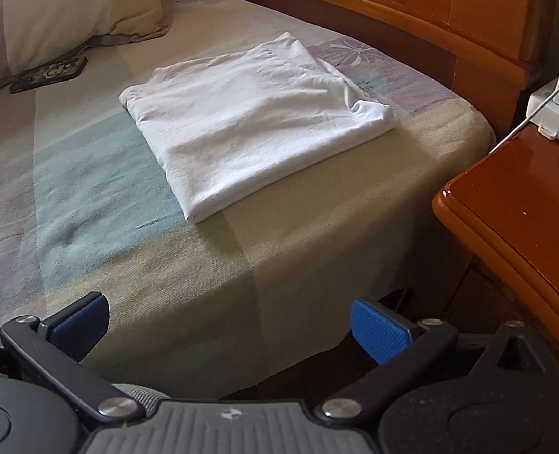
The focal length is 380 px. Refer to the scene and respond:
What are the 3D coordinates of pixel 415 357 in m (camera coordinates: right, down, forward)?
(0.031, 0.029, 0.078)

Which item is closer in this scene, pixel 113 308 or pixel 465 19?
pixel 113 308

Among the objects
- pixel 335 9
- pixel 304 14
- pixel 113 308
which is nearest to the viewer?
pixel 113 308

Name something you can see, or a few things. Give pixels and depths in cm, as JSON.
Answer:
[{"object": "bedside table", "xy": [535, 196], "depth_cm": 26.8}, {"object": "white shirt", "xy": [255, 120], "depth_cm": 36.1}, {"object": "bed", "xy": [122, 247], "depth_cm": 30.0}]

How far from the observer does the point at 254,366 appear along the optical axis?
359 mm

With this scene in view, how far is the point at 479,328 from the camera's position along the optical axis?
324mm

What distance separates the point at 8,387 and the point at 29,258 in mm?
311

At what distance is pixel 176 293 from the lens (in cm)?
27.6

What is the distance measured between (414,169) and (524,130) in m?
0.140

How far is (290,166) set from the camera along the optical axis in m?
0.323

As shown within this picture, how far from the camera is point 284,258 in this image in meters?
0.297

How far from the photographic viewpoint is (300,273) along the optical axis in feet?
1.013

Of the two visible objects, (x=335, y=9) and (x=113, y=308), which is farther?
(x=335, y=9)

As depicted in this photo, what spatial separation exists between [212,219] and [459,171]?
9.91 inches

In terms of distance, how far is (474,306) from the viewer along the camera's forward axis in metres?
0.324

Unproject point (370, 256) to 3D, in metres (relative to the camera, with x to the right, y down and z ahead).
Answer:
(0.085, 0.028, 0.347)

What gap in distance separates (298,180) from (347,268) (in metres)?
0.090

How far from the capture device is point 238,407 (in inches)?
2.33
